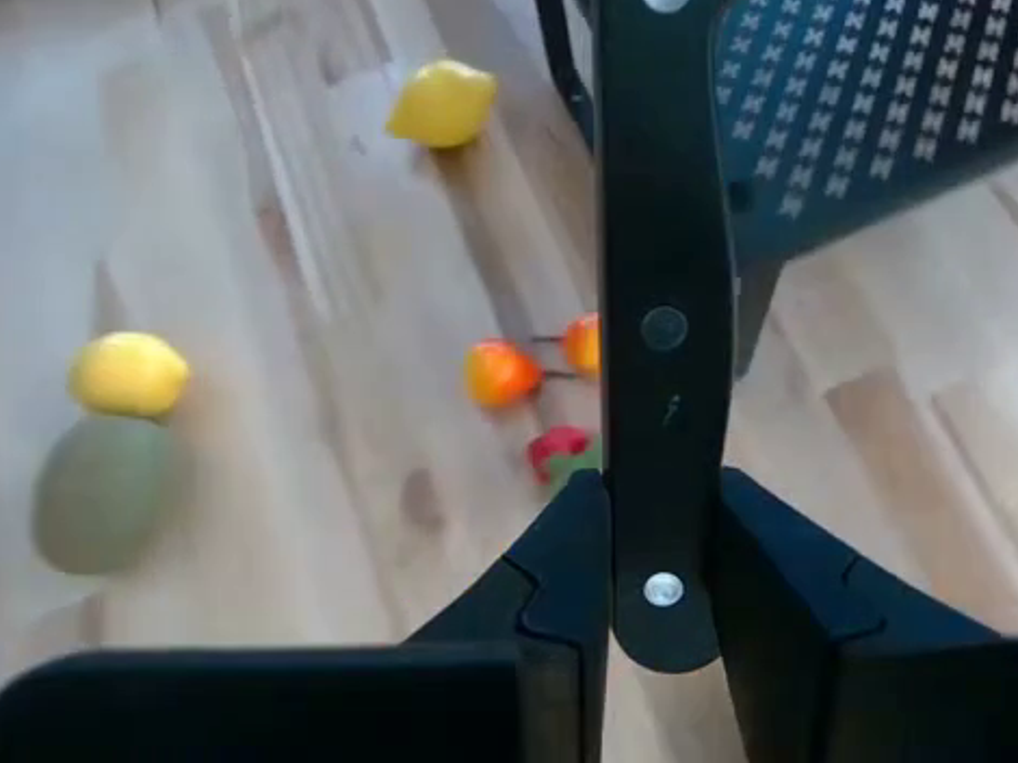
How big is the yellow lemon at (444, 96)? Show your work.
Physical size ~ 4.6 cm
Edges: (428, 147), (456, 62)
Size in pixels = sqrt((456 - 428)**2 + (147 - 62)**2) = 89 px
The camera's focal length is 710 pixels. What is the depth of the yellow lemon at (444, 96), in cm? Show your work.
Distance = focal length * physical size / size in pixels = 710 * 4.6 / 89 = 36.7 cm
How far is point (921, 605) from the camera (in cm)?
6.4
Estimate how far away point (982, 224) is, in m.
0.364
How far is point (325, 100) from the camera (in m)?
0.419
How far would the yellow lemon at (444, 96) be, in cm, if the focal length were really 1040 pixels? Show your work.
Distance = focal length * physical size / size in pixels = 1040 * 4.6 / 89 = 53.8 cm
